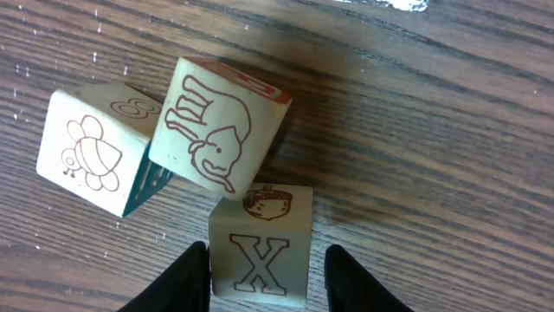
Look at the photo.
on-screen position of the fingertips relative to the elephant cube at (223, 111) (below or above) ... Below.
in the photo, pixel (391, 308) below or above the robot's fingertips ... Below.
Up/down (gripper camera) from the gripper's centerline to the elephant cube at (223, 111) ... Up.
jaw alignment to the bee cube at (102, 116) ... 0.05m left; 0.05m up.
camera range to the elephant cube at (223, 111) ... 0.07m.
